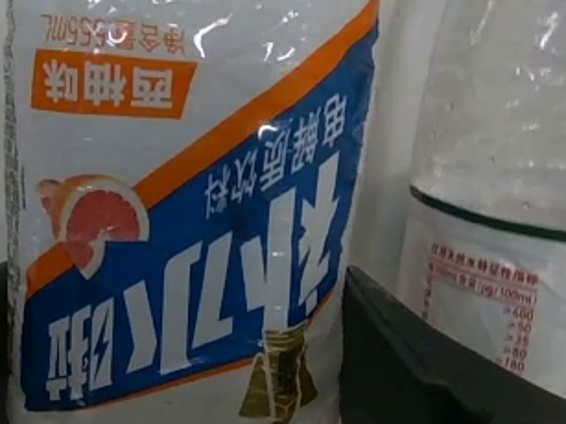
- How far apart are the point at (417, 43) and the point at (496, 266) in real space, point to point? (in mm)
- It comes to 63mm.
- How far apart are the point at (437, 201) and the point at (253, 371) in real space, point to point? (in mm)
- It comes to 50mm.
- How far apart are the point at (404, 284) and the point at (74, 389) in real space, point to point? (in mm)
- It comes to 71mm.
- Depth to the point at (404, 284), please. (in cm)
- Depth: 15cm.
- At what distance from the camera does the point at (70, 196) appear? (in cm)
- The camera is 11cm from the point at (70, 196).
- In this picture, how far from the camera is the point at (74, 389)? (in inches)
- It's 5in away.
